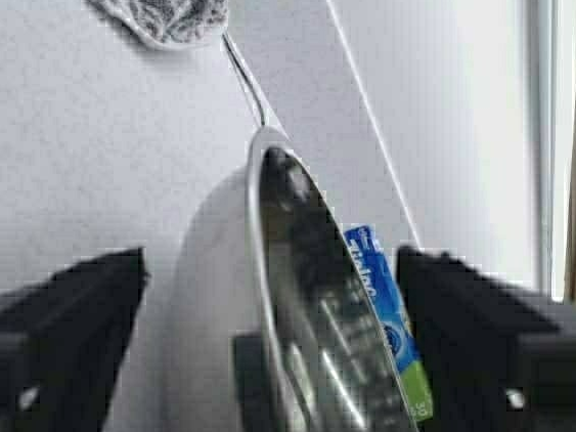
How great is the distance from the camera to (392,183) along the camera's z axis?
2.722ft

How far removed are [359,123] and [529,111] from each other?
0.212m

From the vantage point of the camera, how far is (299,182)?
1.149 feet

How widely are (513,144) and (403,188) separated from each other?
0.468 ft

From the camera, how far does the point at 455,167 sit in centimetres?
85.1

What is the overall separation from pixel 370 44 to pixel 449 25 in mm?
82

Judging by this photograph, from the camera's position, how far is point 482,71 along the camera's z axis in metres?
0.709

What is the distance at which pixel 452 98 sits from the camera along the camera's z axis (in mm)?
738

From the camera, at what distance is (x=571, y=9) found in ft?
2.160

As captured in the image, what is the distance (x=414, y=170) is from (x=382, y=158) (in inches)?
2.31

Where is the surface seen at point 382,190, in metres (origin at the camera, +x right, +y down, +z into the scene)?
(0.115, -0.031, 0.835)

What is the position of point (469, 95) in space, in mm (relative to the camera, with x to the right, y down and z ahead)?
(195, -130, 739)

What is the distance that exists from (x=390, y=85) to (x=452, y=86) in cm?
8.3

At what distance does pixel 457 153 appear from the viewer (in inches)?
32.57

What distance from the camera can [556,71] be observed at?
73.1cm

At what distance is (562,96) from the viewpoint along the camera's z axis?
77.6 centimetres

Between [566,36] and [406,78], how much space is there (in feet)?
0.554

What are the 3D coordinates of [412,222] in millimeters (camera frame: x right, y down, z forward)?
(170, 9, 925)
